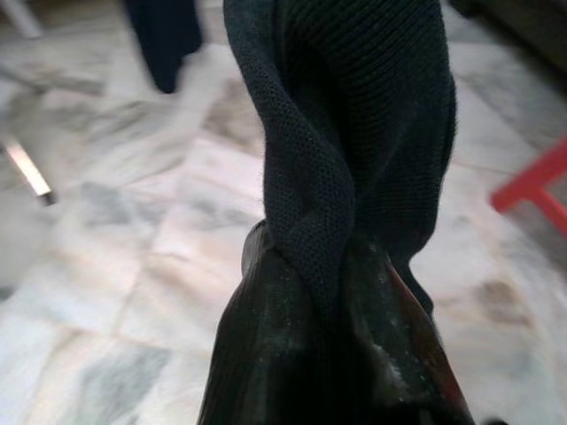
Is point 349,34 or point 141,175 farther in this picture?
point 141,175

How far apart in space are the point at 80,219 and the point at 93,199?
0.185 feet

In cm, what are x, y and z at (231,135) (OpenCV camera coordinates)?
(-14.8, -20.8, 96.4)

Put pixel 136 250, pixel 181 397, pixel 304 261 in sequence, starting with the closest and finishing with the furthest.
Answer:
pixel 304 261 → pixel 181 397 → pixel 136 250

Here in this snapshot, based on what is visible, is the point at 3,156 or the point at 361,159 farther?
the point at 3,156

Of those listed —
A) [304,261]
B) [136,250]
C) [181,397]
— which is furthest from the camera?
[136,250]

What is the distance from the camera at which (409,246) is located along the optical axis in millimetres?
115

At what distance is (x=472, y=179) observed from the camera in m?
0.93

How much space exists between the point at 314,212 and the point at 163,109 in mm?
1061

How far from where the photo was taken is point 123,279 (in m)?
0.79

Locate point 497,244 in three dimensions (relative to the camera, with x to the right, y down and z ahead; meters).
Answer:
(0.508, 0.078, 0.858)

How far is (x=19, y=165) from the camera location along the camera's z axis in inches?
36.43

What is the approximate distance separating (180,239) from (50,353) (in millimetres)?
341

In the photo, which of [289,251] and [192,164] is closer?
[289,251]

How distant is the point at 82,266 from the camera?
810mm

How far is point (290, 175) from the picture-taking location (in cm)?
6.8

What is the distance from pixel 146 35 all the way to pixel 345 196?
0.91 meters

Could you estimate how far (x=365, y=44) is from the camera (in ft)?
0.21

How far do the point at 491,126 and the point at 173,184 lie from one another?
0.87 metres

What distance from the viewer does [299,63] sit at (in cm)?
6.9

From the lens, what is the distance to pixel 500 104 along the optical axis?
3.354 ft

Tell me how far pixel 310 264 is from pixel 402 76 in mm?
42

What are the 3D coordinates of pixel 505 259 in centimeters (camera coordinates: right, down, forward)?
(51.9, 11.3, 84.4)
